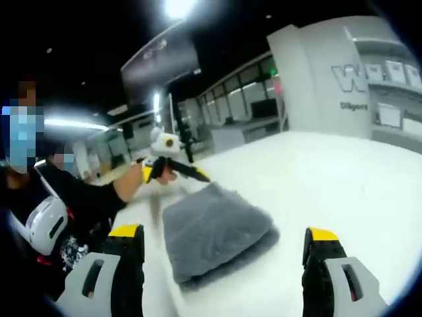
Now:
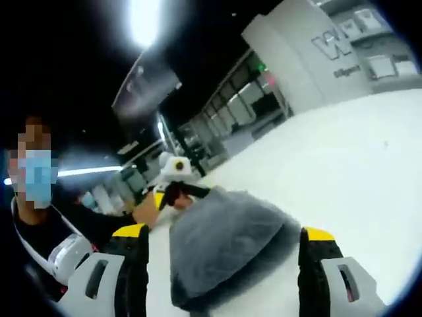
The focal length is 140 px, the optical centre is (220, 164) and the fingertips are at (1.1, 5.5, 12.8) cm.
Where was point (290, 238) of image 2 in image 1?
[273, 238]
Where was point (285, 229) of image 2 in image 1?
[271, 231]
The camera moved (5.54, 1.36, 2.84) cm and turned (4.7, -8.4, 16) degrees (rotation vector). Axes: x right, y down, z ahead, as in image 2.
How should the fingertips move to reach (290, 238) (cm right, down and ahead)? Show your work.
Same point in image 1: (273, 238)
Lens distortion: too large to triangulate
Depth ≈ 13.4 cm
Right of the camera ≈ 8.3 cm
Down from the camera ≈ 8.8 cm
Offset = (right, down, depth) − fingertips = (8.3, 8.8, 13.4) − (1.1, 5.5, 12.8) = (7.2, 3.3, 0.6) cm
Between the fingers? no
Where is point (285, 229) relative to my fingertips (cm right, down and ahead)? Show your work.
Same point in image 1: (271, 231)
Lens distortion: large, but it has little effect on this depth
Without the rotation = (271, 231) rotated by (-4.7, 8.4, -16) degrees = (319, 230)
Parallax in x = 319 − 285 = 34 px
Pixels from centre = 319 − 220 = 99 px
Depth = (focal length × move right − pixels from centre × move ahead) / parallax = (140 × 5.54 − 99 × 2.84) / 34 = (775.6 − 281.16) / 34 = 494.44 / 34 = 14.5 cm
Right of the camera ≈ 8.0 cm
Down from the camera ≈ 7.9 cm
Offset = (right, down, depth) − fingertips = (8.0, 7.9, 14.5) − (1.1, 5.5, 12.8) = (6.9, 2.4, 1.7) cm
Between the fingers? no
